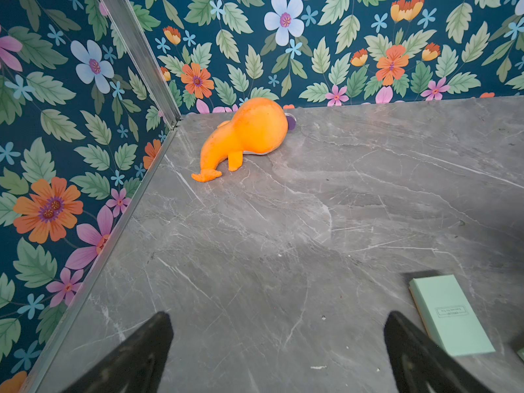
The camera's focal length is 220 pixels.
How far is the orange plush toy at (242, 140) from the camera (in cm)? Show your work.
Physical size ≈ 21.8 cm
Edges: (197, 180), (281, 107)
Apparent size = √((281 - 197)² + (180 - 107)²) = 111 px
Depth = focal length · physical size / apparent size = 220 · 21.8 / 111 = 43.2 cm
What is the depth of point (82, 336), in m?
0.31
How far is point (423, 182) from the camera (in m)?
0.40
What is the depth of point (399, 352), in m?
0.09
